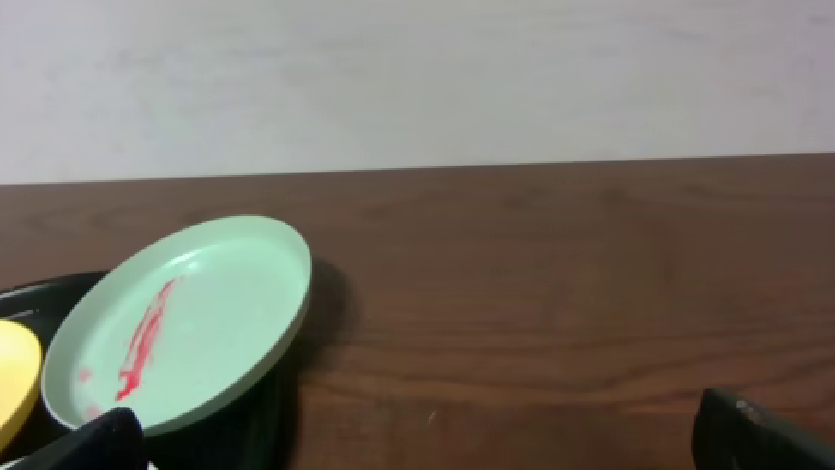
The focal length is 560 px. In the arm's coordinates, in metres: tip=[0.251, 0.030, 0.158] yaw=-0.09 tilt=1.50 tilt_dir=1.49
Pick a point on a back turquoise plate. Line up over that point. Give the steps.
Back turquoise plate: at (177, 321)
Where the gripper would land: below the picture
Error right in the picture ≈ -0.172 m
Error up in the picture ≈ 0.238 m
Picture right, in the arm's axes = (cos(yaw), sin(yaw)) = (cos(-0.09), sin(-0.09)) = (0.996, -0.090)
Picture up, in the arm's axes = (-sin(yaw), cos(yaw)) = (0.090, 0.996)
Move = error right × picture right + error up × picture up = -0.172 × (0.996, -0.090) + 0.238 × (0.090, 0.996) = (-0.150, 0.253) m
New position = tip + move = (0.251, 0.030) + (-0.150, 0.253) = (0.101, 0.283) m
Distance to move = √((-0.150)² + 0.253²) = 0.294 m
Lined up before the move (within 0.02 m)? 0.294 ≥ 0.02, so no
